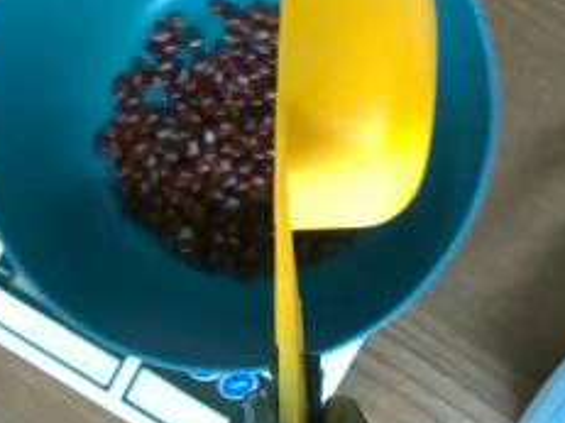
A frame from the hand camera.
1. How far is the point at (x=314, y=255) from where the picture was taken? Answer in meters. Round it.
0.31 meters from the camera.
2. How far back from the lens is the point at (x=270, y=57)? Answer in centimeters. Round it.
The depth is 30 centimeters.
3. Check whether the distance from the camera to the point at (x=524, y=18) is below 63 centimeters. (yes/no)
yes
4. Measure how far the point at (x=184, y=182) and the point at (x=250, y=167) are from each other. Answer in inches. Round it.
The distance is about 1 inch.
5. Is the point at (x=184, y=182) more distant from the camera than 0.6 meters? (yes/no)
no
